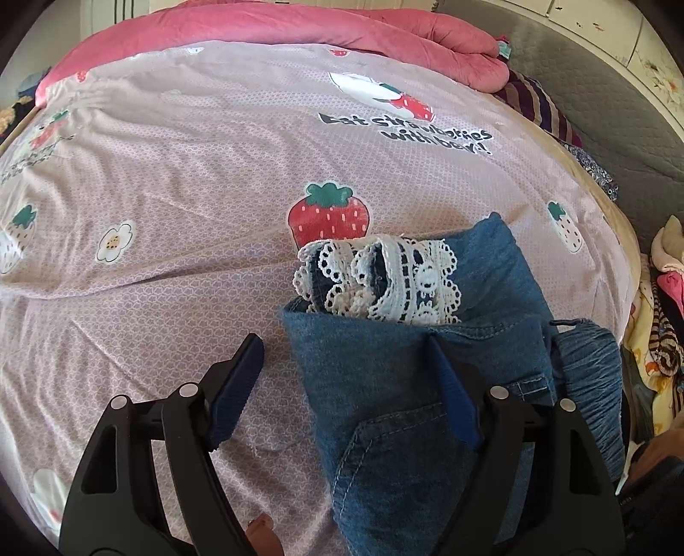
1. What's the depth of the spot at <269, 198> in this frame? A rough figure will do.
In camera coordinates, the spot at <269, 198> has a depth of 0.17 m.
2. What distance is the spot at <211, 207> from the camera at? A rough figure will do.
The depth of the spot at <211, 207> is 0.16 m.
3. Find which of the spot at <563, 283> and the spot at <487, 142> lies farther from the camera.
Out of the spot at <563, 283> and the spot at <487, 142>, the one further from the camera is the spot at <487, 142>.
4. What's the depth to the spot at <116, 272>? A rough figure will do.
In this image, the depth of the spot at <116, 272> is roughly 0.12 m.
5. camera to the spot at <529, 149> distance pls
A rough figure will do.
Along the camera's viewing axis, the spot at <529, 149> is 0.36 m out.
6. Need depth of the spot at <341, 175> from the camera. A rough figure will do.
In this image, the depth of the spot at <341, 175> is roughly 0.20 m.
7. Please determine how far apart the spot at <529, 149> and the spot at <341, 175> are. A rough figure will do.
The distance of the spot at <529, 149> from the spot at <341, 175> is about 0.41 m.
